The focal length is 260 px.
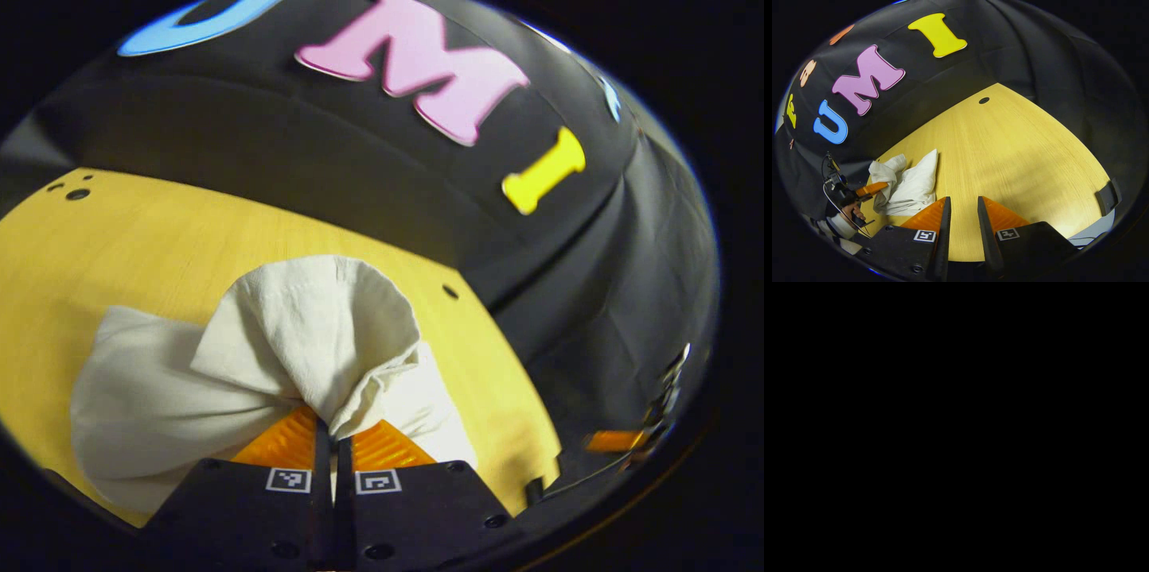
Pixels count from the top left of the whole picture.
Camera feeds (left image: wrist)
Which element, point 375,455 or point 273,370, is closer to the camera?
point 375,455

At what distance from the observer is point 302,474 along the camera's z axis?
0.058 m

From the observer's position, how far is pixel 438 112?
28.1 cm

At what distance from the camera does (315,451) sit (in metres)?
0.080

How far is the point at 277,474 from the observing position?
5.4 centimetres

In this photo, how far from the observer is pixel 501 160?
362 mm

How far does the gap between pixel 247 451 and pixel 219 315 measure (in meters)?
0.074

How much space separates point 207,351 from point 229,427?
52 millimetres

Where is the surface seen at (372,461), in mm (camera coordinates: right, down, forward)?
(0, 75, 74)

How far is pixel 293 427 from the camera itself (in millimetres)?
97

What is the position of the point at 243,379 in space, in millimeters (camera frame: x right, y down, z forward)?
(-67, 53, 104)

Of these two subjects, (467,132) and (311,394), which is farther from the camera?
(467,132)

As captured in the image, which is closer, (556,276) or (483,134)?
(483,134)

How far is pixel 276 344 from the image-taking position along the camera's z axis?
0.111 meters

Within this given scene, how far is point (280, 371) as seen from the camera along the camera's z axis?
114 millimetres

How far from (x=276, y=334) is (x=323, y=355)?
2.7 cm

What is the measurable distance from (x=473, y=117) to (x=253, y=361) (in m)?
0.435
